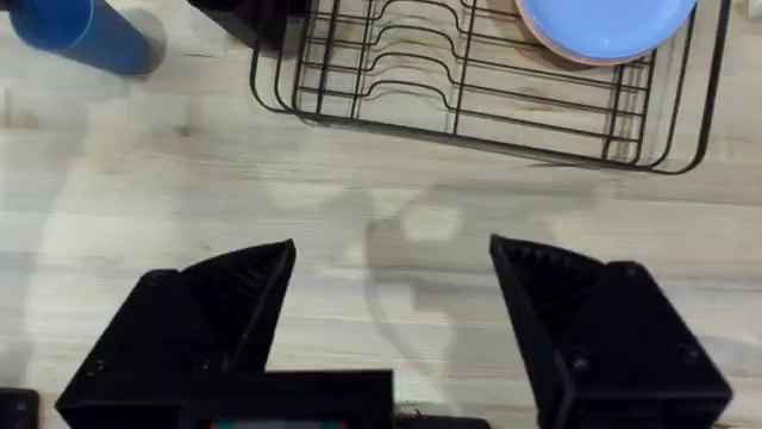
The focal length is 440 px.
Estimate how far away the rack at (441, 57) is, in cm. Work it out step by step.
True span ≈ 45.2 cm
Opposite edges: (251, 86), (717, 86)
Span in pixels = 717 - 251 = 466 px
Distance = focal length * true span / span in pixels = 440 * 45.2 / 466 = 42.7 cm
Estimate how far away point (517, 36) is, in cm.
46.8
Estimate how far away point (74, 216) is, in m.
0.485
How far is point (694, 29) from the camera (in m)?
0.465
